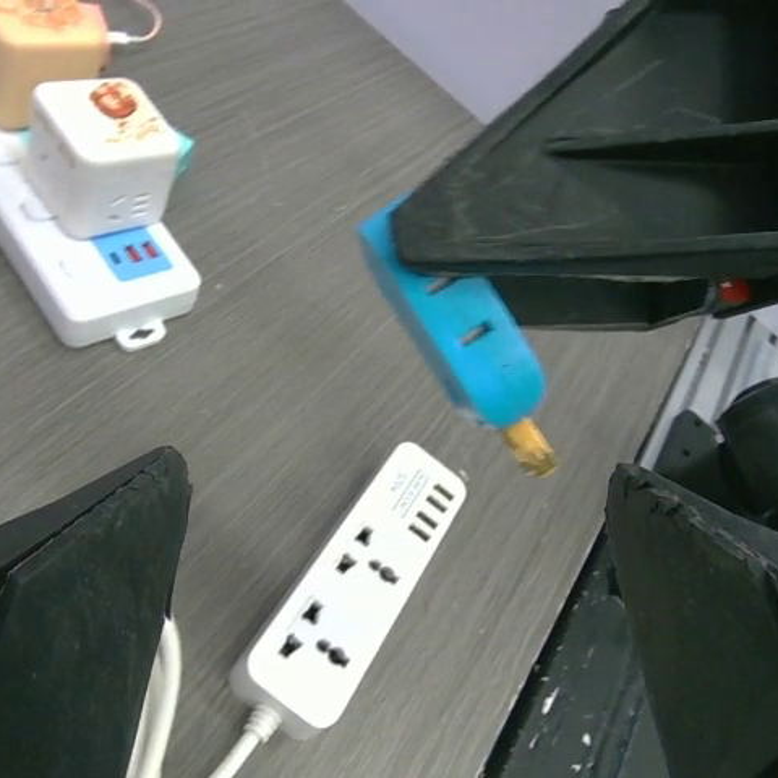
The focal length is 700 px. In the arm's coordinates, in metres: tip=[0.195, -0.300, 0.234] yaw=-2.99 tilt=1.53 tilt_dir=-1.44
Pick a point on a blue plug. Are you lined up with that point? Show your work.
Blue plug: pixel (462, 334)
Spot straight below the gripper: (190, 708)
Error right in the image ≈ 0.003 m
Error up in the image ≈ 0.021 m
Image right, in the arm's axes = (cos(yaw), sin(yaw)) = (cos(-2.99), sin(-2.99)) = (-0.989, -0.151)
Image up, in the arm's axes = (-sin(yaw), cos(yaw)) = (0.151, -0.989)
Move = error right × image right + error up × image up = 0.003 × (-0.989, -0.151) + 0.021 × (0.151, -0.989) = (0.000, -0.021) m
New position = tip + move = (0.195, -0.300) + (0.000, -0.021) = (0.195, -0.321) m
Length of the move = √(0.000² + (-0.021)²) = 0.021 m
Lined up (within 0.02 m)? 0.021 ≥ 0.02, so no
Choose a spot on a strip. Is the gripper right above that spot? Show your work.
Strip: pixel (354, 589)
Spot straight below the gripper: (190, 708)
Error right in the image ≈ 0.063 m
Error up in the image ≈ 0.055 m
Image right, in the arm's axes = (cos(yaw), sin(yaw)) = (cos(-2.99), sin(-2.99)) = (-0.989, -0.151)
Image up, in the arm's axes = (-sin(yaw), cos(yaw)) = (0.151, -0.989)
Move = error right × image right + error up × image up = 0.063 × (-0.989, -0.151) + 0.055 × (0.151, -0.989) = (-0.054, -0.064) m
New position = tip + move = (0.195, -0.300) + (-0.054, -0.064) = (0.141, -0.364) m
Length of the move = √((-0.054)² + (-0.064)²) = 0.084 m
Lined up (within 0.02 m)? 0.084 ≥ 0.02, so no
